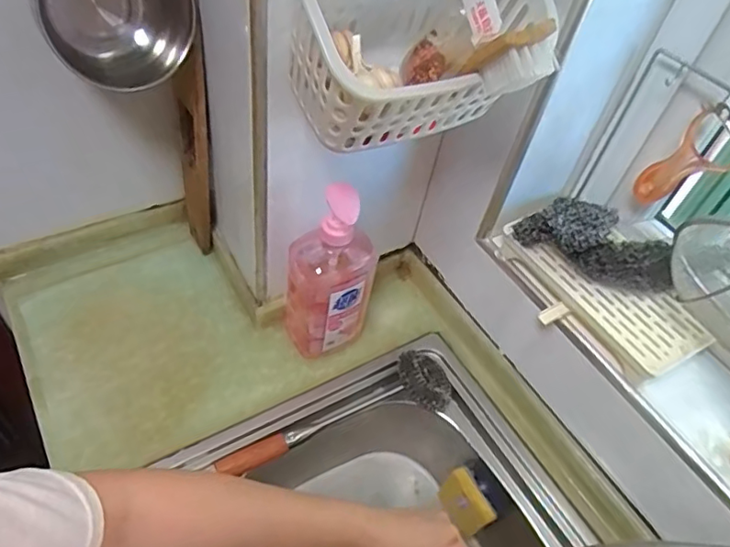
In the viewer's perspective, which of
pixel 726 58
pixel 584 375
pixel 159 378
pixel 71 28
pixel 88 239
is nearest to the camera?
pixel 726 58

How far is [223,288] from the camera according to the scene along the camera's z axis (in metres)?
0.82

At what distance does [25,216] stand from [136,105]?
313 mm

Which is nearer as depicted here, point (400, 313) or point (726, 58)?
point (726, 58)

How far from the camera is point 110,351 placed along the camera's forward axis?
28.82 inches

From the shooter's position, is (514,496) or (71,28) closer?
(71,28)

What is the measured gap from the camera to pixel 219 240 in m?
0.84

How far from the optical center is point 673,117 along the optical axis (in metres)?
0.60

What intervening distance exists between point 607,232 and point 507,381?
0.745 ft

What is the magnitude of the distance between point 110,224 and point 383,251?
15.73 inches

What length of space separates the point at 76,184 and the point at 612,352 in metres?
0.77

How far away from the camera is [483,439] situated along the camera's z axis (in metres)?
0.75

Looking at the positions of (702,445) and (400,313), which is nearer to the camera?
(702,445)

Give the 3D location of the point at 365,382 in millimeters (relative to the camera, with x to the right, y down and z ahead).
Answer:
(-1, 143, 758)

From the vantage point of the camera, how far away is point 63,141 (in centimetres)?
76.9

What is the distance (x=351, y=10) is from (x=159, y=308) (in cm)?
48.6

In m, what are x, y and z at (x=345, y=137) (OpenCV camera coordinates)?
(-0.016, -0.109, 0.462)

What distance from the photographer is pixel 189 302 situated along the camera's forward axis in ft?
2.62

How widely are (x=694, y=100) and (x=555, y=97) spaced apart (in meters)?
0.14

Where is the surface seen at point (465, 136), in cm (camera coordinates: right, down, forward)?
(12.2, -16.9, 71.8)

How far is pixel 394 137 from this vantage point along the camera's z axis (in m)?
0.49

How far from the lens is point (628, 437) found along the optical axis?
35.06 inches

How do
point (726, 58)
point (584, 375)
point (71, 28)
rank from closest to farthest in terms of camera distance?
point (726, 58) → point (71, 28) → point (584, 375)
